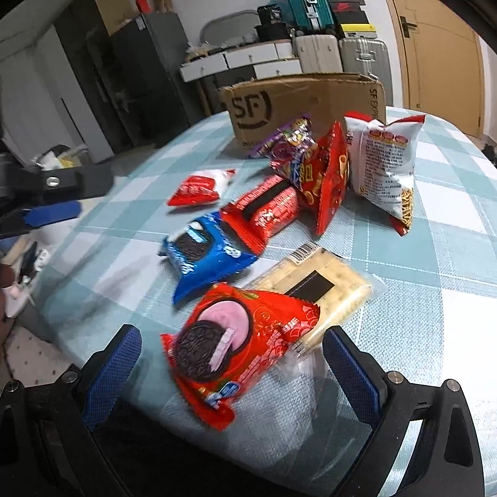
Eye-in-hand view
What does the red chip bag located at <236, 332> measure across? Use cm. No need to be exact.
I'd put it at 5 centimeters.
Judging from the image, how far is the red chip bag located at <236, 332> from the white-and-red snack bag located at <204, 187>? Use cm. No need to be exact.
Straight line: 18 centimeters.
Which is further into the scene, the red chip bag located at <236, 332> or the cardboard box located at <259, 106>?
The cardboard box is farther.
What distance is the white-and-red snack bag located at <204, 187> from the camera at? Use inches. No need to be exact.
I'd estimate 10 inches.
